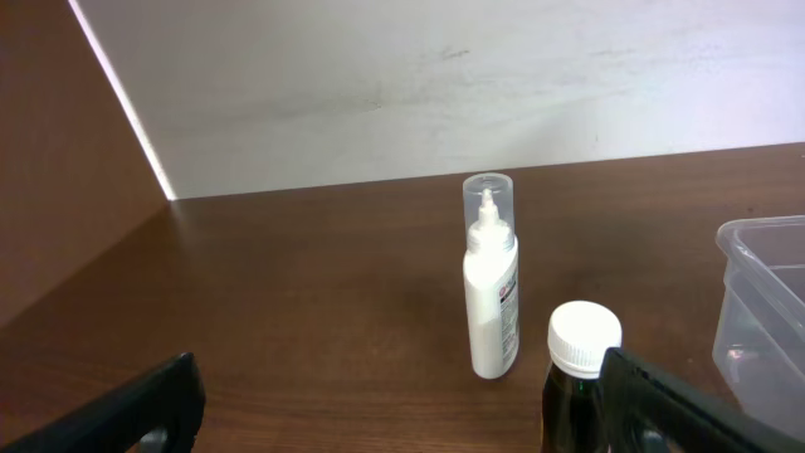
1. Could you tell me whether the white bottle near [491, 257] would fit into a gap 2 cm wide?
no
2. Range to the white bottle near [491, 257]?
The depth is 245 mm.
